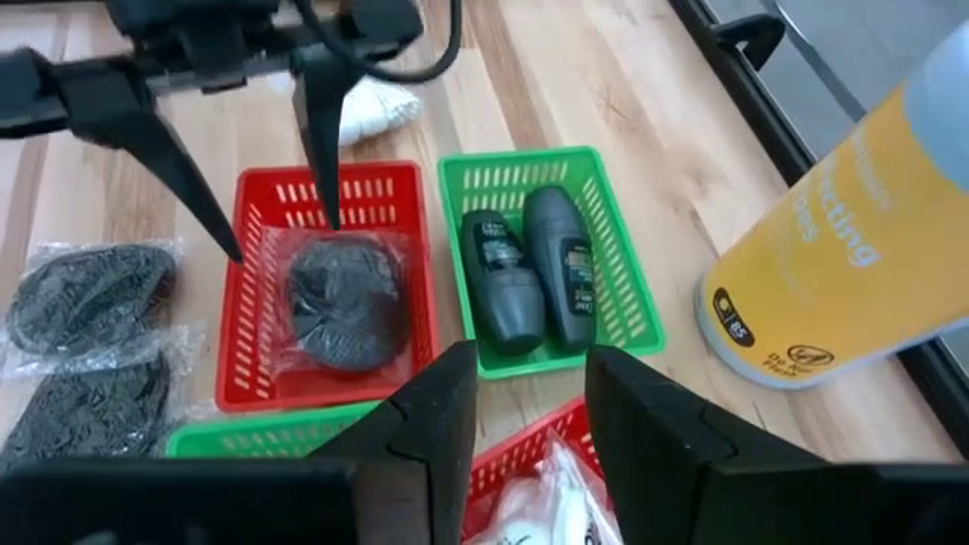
Question: Would the fingertips end up short of the red basket at <382, 197> if the gripper moved forward exactly 600 mm?
Answer: No

Question: Which way along the left-right axis of the frame is the hand from the red basket at <382, 197>?
Answer: right

Question: In the wrist camera's frame, what's the left/right, up/down and forward/back translation from the green basket at <489, 180> to the red basket at <382, 197>? (in millimetres) Count right and down and forward as positive.
Answer: [-73, 13, -11]

